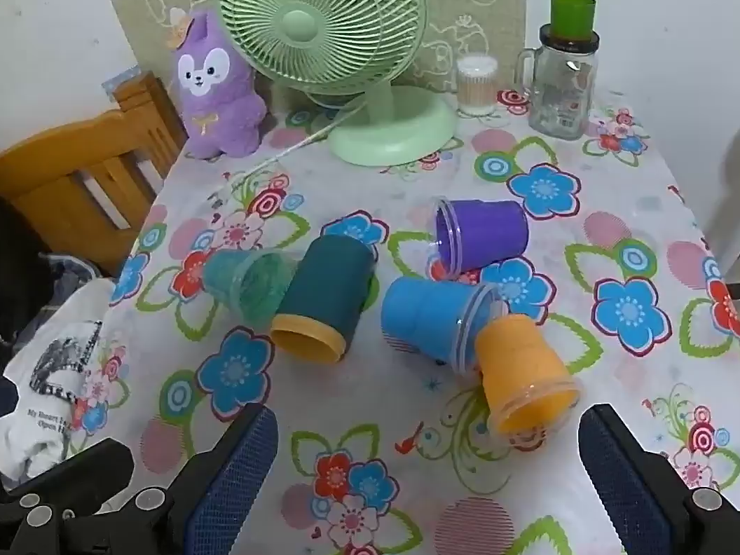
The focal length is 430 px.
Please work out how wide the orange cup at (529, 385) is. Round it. A grasp on the orange cup at (529, 385) requires a jaw opening of about 2 inches.
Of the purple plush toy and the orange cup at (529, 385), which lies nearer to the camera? In the depth comparison of the purple plush toy and the orange cup at (529, 385), the closer one is the orange cup.
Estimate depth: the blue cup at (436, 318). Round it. The blue cup at (436, 318) appears at a camera distance of 13 inches.
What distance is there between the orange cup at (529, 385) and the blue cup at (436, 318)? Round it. Between the orange cup at (529, 385) and the blue cup at (436, 318), the distance is 3 inches.
